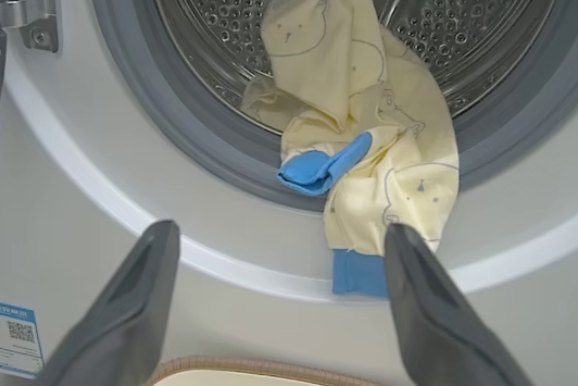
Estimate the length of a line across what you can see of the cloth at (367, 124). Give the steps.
Actual size ~ 13.8 cm
Edge pixels: (279, 169), (439, 89)
Apparent size = sqrt((439 - 279)**2 + (169 - 89)**2) = 179 px
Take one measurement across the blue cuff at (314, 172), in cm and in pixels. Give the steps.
Actual size ~ 6.3 cm
Edge pixels: (282, 183), (364, 156)
Apparent size = sqrt((364 - 282)**2 + (183 - 156)**2) = 86 px
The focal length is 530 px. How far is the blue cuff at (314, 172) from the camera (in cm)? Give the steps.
Depth = focal length * actual size / apparent size = 530 * 6.3 / 86 = 38.8 cm
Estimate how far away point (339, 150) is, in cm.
40.5
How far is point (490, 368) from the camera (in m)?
0.069
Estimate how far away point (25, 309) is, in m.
0.482
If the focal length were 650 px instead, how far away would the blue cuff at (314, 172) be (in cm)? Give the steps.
Depth = focal length * actual size / apparent size = 650 * 6.3 / 86 = 47.6 cm
